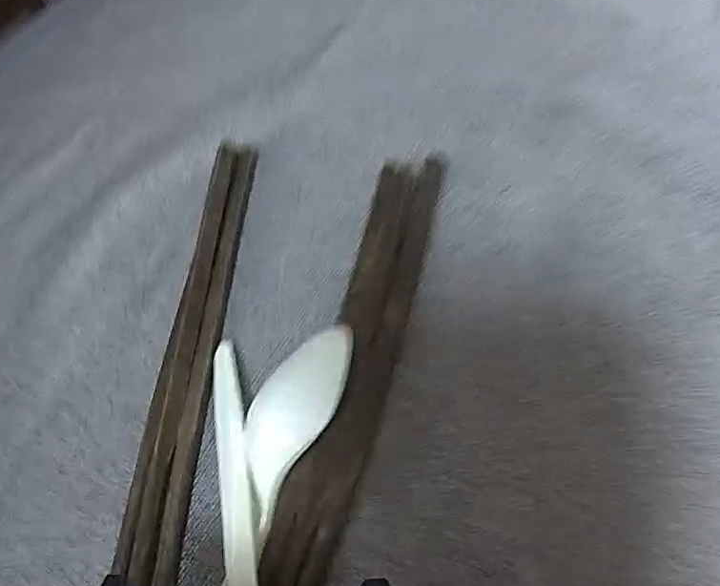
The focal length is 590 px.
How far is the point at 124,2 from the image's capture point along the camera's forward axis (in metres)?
0.405

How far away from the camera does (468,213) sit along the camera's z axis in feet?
0.618

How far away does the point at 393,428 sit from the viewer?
150 mm

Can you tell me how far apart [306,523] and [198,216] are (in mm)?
127

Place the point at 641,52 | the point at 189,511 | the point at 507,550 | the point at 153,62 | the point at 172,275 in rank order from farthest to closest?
the point at 153,62 → the point at 641,52 → the point at 172,275 → the point at 189,511 → the point at 507,550

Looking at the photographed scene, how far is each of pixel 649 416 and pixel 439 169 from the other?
0.108 metres

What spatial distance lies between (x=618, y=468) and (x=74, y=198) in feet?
0.799

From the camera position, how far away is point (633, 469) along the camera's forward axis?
13.1cm

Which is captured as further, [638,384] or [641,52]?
[641,52]

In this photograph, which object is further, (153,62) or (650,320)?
(153,62)

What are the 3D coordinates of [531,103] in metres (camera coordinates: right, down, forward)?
(0.069, -0.076, 0.217)

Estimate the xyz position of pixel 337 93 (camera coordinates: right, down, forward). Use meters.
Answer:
(-0.007, -0.087, 0.245)

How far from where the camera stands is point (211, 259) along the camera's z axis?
200mm

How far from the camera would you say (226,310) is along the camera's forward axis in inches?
7.30

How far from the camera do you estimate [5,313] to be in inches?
8.50

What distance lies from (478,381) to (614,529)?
5.2 cm

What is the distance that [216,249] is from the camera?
20.2cm

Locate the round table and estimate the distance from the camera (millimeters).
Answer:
(659, 357), 147 millimeters
